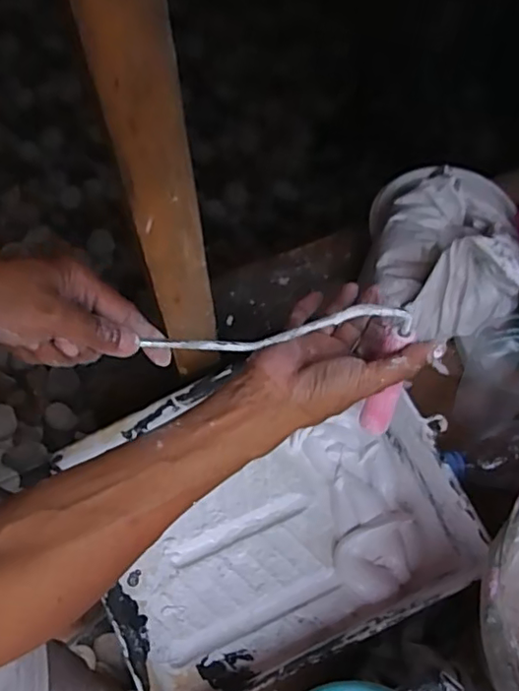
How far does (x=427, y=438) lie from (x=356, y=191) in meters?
1.43

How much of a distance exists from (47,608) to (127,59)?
0.939 feet

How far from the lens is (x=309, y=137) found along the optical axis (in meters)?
2.00

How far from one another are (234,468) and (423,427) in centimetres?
24.9

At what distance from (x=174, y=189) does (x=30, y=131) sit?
1761mm

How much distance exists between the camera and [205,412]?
0.37 m

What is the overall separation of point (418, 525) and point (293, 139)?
5.417ft

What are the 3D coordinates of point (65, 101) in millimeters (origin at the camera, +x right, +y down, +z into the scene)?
(-569, -657, 2002)

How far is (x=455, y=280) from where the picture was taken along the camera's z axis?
609 millimetres

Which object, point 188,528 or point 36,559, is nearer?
point 36,559

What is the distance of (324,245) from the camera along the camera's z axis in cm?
76.1

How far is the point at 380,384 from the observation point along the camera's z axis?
1.260 ft

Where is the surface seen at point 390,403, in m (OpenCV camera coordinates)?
(0.101, 0.050, 0.439)

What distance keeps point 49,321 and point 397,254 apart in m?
0.42

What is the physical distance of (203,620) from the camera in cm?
49.8

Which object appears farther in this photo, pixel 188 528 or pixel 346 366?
pixel 188 528

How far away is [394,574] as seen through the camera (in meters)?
0.51

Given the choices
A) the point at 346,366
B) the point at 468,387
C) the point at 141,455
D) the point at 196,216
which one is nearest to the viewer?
the point at 141,455

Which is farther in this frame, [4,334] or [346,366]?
[346,366]

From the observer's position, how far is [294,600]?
0.51 meters

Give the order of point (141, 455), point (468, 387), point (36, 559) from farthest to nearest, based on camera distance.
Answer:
point (468, 387) → point (141, 455) → point (36, 559)

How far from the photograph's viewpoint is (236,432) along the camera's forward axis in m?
0.36

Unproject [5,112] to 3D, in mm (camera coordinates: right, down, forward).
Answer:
(-762, -638, 2041)
